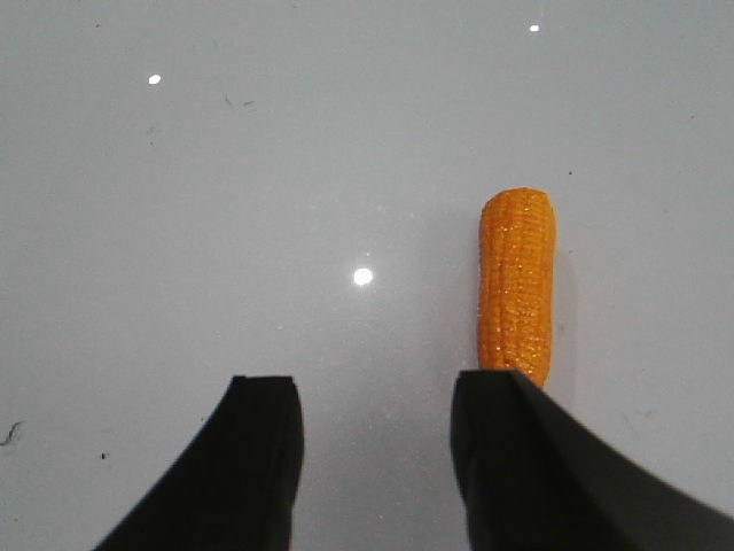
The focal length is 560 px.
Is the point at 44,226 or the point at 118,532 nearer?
the point at 118,532

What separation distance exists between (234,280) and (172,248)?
0.207 ft

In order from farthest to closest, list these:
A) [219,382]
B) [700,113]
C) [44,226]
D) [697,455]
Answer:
[44,226], [700,113], [219,382], [697,455]

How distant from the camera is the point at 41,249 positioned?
453mm

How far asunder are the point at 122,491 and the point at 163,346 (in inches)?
3.58

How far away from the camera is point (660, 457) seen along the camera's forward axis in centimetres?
28.6

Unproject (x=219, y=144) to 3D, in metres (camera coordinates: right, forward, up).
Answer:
(-0.121, 0.477, 0.099)

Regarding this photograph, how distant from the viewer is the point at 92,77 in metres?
0.569

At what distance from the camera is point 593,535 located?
7.1 centimetres

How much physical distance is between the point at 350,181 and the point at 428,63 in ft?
0.442

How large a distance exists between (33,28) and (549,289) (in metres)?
0.648

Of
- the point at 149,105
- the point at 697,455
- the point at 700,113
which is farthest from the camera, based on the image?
the point at 149,105

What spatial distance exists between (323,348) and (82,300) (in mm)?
190

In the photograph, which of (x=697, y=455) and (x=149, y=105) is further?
(x=149, y=105)

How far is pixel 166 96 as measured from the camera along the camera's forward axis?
528 millimetres

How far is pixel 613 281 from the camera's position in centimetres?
34.0

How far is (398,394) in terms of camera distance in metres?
0.330

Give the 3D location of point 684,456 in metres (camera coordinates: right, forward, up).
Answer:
(0.160, 0.284, -0.097)

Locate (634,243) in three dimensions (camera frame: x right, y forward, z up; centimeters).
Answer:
(16.7, 35.0, 1.1)

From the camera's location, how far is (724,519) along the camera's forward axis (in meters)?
0.069

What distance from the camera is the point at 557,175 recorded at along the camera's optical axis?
390 mm

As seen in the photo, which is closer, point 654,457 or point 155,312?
point 654,457

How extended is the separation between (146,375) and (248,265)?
0.098 meters
